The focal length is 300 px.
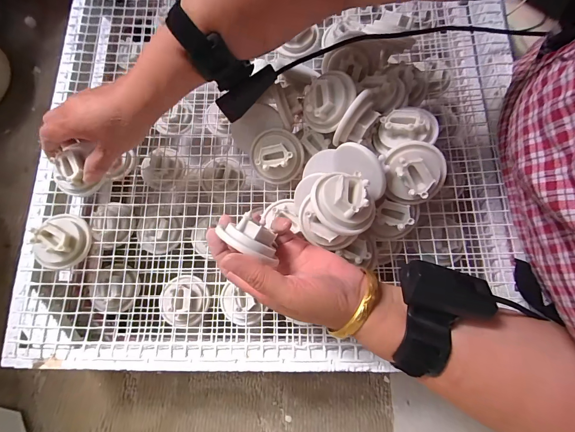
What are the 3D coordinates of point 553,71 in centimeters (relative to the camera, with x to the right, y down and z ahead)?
(17.0, -9.3, 19.0)

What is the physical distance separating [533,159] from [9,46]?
0.850m

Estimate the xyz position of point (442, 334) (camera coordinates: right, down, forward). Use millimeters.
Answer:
(126, 96, 240)

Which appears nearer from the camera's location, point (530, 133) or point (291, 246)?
point (530, 133)

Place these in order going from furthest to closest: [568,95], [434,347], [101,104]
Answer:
[101,104]
[434,347]
[568,95]

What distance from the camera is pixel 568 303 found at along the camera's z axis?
0.200 metres

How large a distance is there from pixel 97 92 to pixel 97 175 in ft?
0.301

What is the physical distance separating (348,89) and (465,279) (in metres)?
0.217

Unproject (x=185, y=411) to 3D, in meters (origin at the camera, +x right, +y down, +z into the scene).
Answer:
(-0.145, 0.276, 0.420)

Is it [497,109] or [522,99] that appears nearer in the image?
[522,99]

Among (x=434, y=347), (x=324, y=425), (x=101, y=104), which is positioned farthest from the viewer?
(x=324, y=425)

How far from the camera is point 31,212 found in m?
0.365

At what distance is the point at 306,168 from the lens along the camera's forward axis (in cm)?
34.1

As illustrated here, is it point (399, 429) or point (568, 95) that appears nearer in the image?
point (568, 95)

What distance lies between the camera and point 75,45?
1.394 feet

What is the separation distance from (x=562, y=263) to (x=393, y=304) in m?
0.118

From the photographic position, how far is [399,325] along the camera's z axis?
0.800 ft

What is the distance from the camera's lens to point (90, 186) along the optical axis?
1.157ft

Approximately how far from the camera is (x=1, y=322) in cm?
46.3

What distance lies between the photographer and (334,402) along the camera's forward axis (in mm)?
412

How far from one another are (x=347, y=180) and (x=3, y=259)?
57.1 cm

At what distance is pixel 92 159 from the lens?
0.322 m
